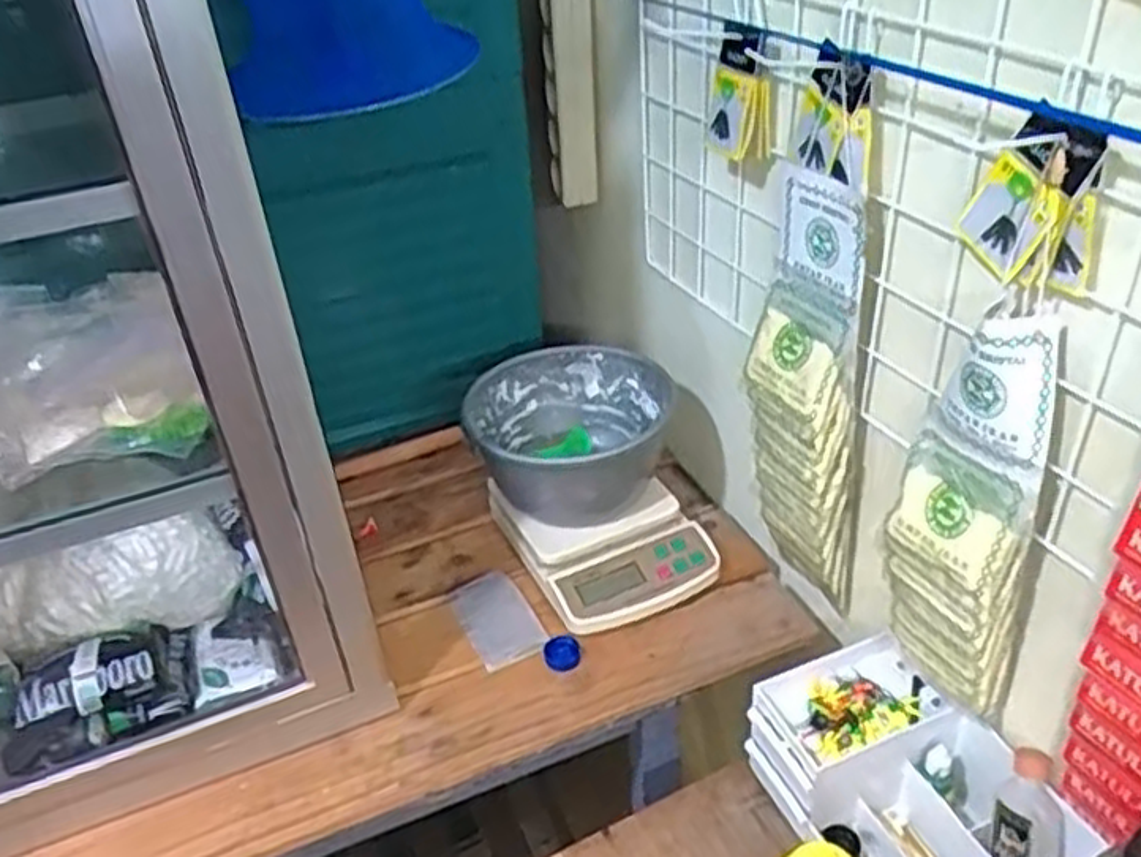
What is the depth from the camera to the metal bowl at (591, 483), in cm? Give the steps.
Opposite edges: (460, 407), (673, 407)
Actual size parallel to the image plane ≈ 21.0 cm
Apparent size = 673 − 460 = 213 px
Focal length ≈ 970 px
Distance = focal length × actual size ÷ apparent size = 970 × 21.0 ÷ 213 = 95.6 cm
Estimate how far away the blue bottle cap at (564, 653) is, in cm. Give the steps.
Opposite edges: (542, 653), (581, 653)
Actual size parallel to the image plane ≈ 3.5 cm
Apparent size = 581 − 542 = 39 px
Distance = focal length × actual size ÷ apparent size = 970 × 3.5 ÷ 39 = 87.1 cm
